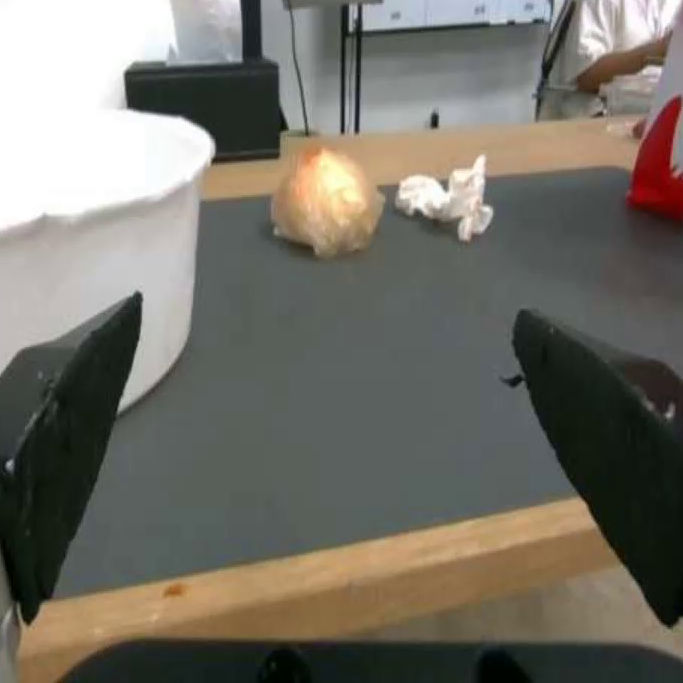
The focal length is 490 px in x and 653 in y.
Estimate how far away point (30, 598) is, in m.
0.081
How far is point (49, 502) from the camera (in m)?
0.086
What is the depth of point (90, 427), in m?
0.101
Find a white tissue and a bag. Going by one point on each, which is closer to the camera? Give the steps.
White tissue: pixel (420, 194), depth: about 45.6 cm
Bag: pixel (207, 9), depth: about 61.6 cm
Comparison: 45.6 < 61.6
Answer: white tissue
